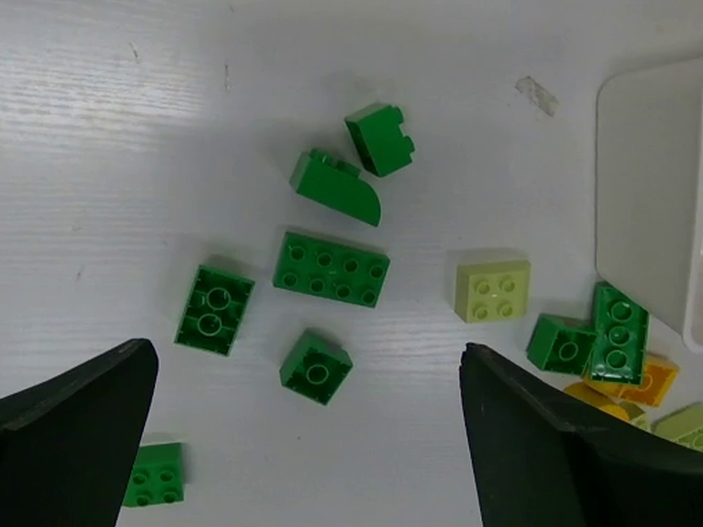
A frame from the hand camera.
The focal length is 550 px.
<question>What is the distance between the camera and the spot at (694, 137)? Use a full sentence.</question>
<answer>The range from the camera to the spot at (694, 137) is 25.4 cm.</answer>
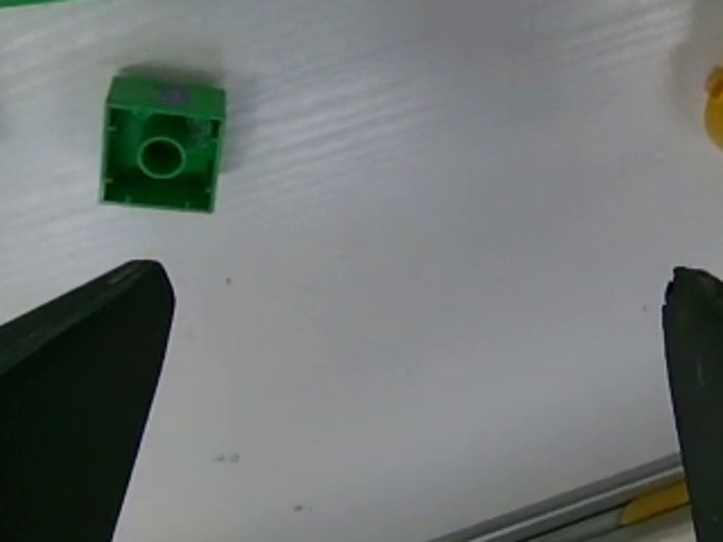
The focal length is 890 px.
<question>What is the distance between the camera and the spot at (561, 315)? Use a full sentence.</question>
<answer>The range from the camera to the spot at (561, 315) is 32.9 cm.</answer>
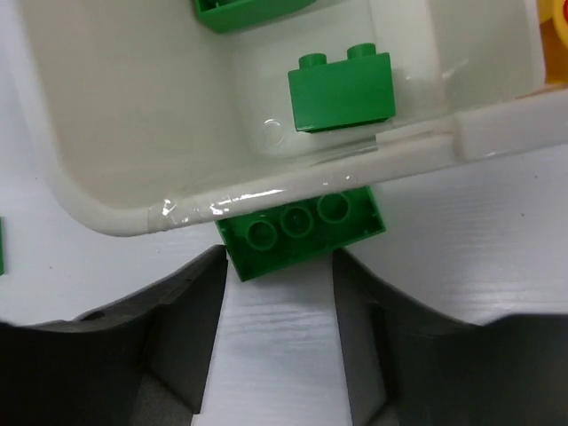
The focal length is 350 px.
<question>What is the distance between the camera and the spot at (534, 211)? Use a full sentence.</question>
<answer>The range from the camera to the spot at (534, 211) is 13.4 cm.</answer>
